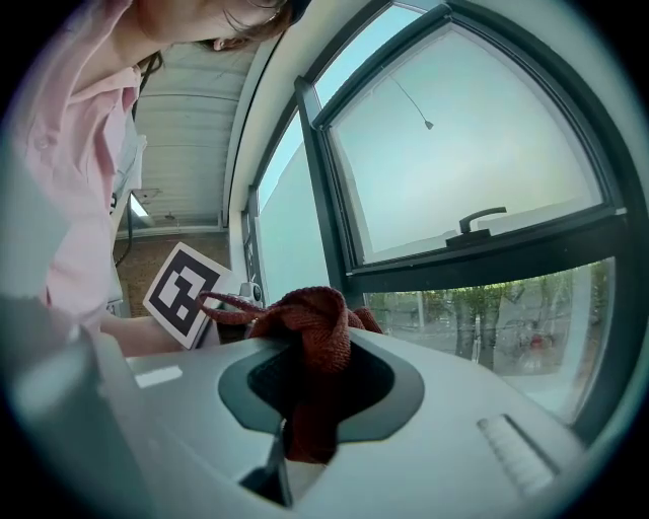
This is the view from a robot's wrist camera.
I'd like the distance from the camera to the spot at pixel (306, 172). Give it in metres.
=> 0.903 m.
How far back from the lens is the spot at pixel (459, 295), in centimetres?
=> 35.7 cm.
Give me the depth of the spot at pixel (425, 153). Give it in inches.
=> 15.0 in.
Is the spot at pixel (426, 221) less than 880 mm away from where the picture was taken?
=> Yes.
